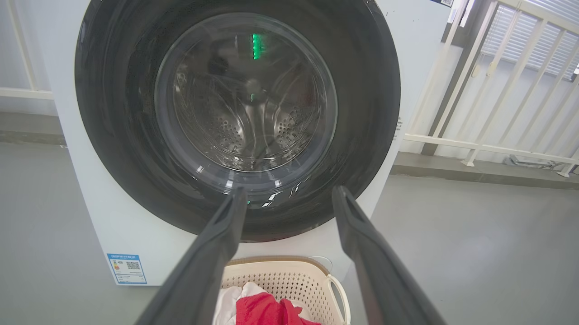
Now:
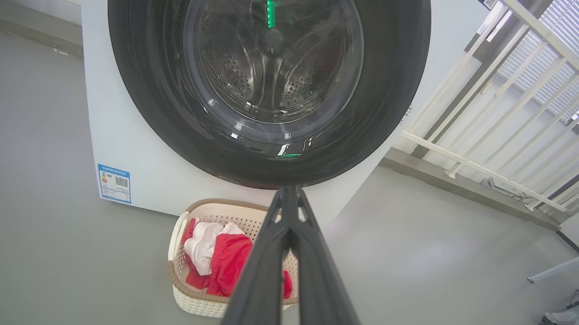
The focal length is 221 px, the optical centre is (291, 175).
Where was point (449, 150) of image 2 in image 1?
[458, 139]
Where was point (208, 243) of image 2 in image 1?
[229, 311]
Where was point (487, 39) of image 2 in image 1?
[461, 25]
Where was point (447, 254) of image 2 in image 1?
[492, 252]
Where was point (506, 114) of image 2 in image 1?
[505, 89]
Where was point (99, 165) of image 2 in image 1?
[108, 254]
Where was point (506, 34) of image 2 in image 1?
[478, 16]
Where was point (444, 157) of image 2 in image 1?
[456, 148]
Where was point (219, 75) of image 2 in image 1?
[202, 141]
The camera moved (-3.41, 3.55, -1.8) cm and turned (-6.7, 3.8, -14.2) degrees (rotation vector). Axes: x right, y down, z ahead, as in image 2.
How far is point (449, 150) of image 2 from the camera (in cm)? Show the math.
Same point in image 1: (458, 139)
Lens distortion: small
Corrected for the turn = (458, 139) rotated by (6.7, -3.8, 14.2) degrees = (445, 154)
Shift in x = 445 - 449 = -4 px, too small to triangulate
Depth ≈ 169.6 cm
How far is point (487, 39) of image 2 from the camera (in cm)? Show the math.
Same point in image 1: (461, 25)
Lens distortion: too large to triangulate
Depth ≈ 125.9 cm
